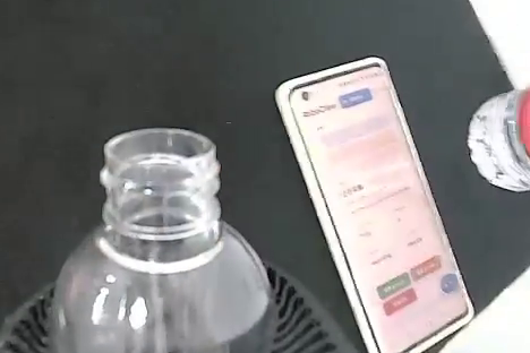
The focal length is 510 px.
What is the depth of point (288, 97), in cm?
27.2
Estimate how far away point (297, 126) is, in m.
0.272
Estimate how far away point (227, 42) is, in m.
0.263
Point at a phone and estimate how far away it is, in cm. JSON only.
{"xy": [376, 205], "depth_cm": 28.6}
